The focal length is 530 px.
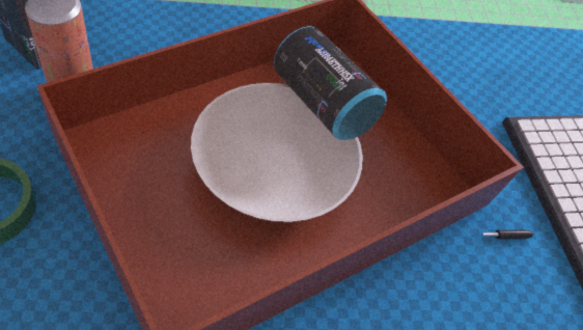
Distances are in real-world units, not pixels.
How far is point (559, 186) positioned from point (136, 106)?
19.51 inches

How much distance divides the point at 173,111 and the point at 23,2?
0.20 meters

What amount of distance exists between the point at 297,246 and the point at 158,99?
247 mm

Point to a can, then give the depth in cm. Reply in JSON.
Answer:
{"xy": [329, 83], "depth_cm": 53.9}

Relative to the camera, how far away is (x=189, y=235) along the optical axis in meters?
0.53

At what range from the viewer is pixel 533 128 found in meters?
0.68

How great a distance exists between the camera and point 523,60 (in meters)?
0.78

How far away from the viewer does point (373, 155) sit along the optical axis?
0.63 meters

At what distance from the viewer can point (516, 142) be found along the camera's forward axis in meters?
0.67

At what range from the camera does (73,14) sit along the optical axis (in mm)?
502

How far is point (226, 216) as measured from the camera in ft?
1.80

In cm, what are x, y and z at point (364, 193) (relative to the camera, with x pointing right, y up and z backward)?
(8.0, -3.2, -59.7)

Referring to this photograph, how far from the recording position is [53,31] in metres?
0.50

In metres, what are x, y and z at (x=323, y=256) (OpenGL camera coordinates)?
(0.032, -0.094, -0.542)

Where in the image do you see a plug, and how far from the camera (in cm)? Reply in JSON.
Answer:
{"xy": [509, 234], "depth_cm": 59.1}
